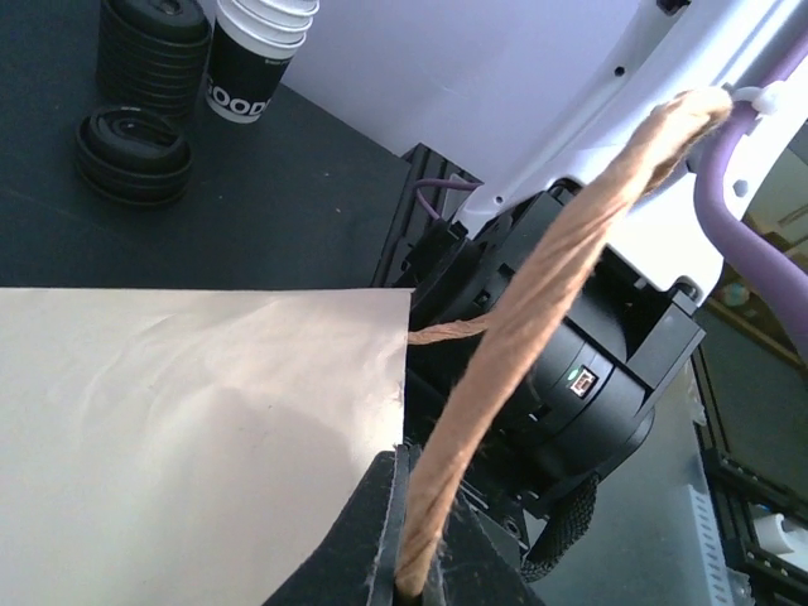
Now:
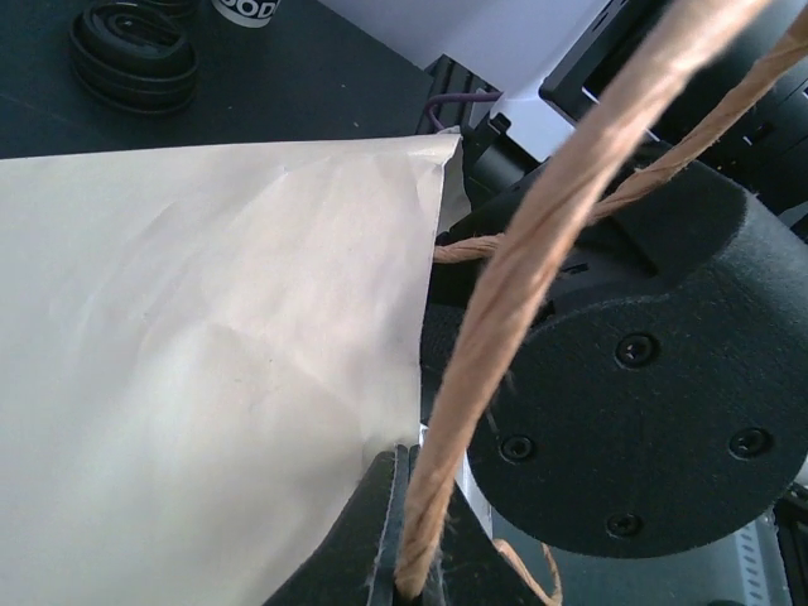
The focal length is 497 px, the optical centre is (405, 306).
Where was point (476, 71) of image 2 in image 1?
[450, 158]
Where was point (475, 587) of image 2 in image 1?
on the gripper
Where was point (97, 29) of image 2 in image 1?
[103, 133]
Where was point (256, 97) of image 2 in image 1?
[246, 187]
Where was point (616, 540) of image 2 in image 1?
moved
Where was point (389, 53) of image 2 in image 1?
[370, 143]
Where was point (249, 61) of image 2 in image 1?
[240, 153]
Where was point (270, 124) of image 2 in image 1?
[259, 211]
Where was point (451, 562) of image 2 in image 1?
on the gripper
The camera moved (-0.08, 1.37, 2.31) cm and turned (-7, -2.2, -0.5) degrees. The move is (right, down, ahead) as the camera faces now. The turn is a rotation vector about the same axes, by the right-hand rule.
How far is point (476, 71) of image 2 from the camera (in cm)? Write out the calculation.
Same point in image 1: (450, 158)
Lens distortion: small
Corrected for the turn = (450, 158) rotated by (7, 2.2, 0.5) degrees = (473, 89)
Shift in y = 89 - 71 = 18 px
Pixels from centre = 89 - 306 = -217 px
Depth = (focal length * move down - pixels from centre * move ahead) / shift = (497 * 1.37 - (-217) * 2.31) / 18 = (680.89 - (-501.27)) / 18 = 1182.16 / 18 = 65.7 cm
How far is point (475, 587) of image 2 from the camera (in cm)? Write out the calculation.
Same point in image 1: it moves with the camera, so can't triangulate
Depth by eye ≈ 5.1 cm
